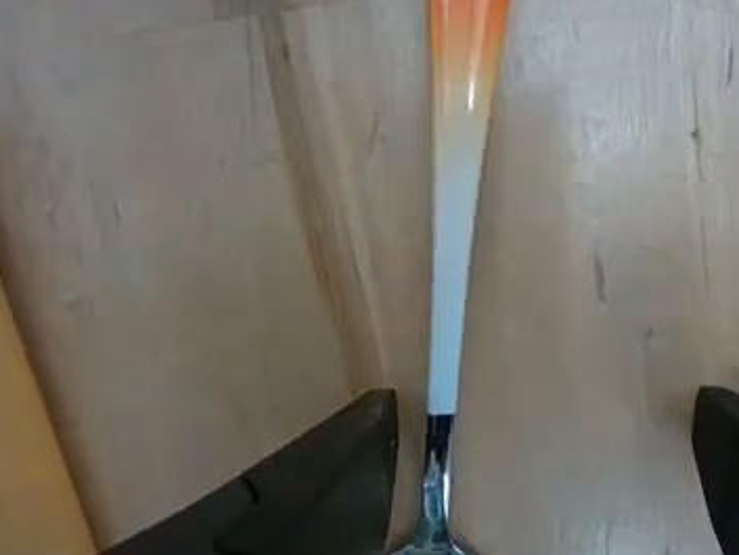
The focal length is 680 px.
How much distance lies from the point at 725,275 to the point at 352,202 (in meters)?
0.06

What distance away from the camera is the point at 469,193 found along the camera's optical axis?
10.0 centimetres

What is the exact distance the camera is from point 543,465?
106 millimetres

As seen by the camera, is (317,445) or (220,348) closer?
(317,445)

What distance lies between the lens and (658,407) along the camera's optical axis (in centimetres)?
10.2

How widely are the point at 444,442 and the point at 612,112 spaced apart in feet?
0.19

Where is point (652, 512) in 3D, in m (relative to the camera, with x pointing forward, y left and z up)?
(0.105, -0.047, -0.039)

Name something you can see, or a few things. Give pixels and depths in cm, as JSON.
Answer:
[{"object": "spoon", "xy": [446, 273], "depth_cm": 10.3}]

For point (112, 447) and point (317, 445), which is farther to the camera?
point (112, 447)

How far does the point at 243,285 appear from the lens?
0.351 ft

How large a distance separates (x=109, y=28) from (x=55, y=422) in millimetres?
60

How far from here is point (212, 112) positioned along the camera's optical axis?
0.10m

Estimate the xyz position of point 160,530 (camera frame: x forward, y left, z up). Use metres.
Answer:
(0.067, 0.019, -0.024)

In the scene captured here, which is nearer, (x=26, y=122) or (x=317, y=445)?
(x=317, y=445)

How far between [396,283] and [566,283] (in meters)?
0.03

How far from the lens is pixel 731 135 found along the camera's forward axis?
0.309 feet

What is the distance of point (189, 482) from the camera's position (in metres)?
0.11

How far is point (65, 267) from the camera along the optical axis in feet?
0.36
